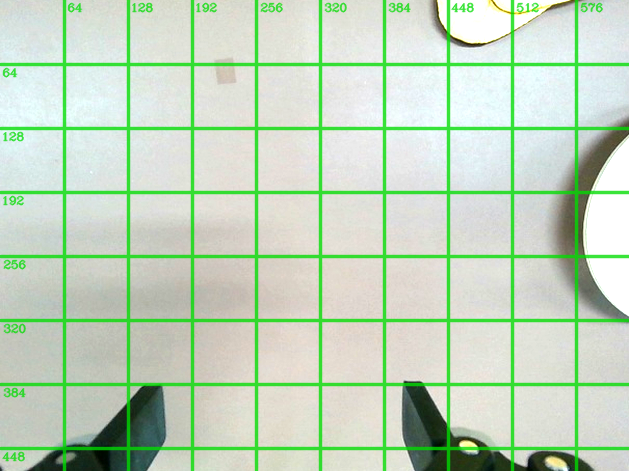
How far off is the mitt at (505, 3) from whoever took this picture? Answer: Around 47.2cm.
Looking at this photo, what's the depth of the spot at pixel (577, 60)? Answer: The depth is 50.1cm.
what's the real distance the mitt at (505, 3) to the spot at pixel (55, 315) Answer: Approximately 71.2cm.
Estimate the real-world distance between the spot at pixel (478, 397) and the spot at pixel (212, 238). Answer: Just about 45.0cm.
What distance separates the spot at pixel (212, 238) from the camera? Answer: The camera is 54.3cm from the spot at pixel (212, 238).
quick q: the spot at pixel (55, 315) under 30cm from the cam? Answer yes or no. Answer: no
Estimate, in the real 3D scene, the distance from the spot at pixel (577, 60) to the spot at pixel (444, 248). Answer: Somewhere around 28.3cm.
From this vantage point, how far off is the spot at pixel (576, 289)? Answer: About 55.8cm from the camera.
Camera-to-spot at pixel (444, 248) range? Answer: I'd estimate 54.7cm.
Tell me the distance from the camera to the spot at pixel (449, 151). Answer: It's 52.2cm away.
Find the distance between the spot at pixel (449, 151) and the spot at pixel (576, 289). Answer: Looks like 26.7cm.
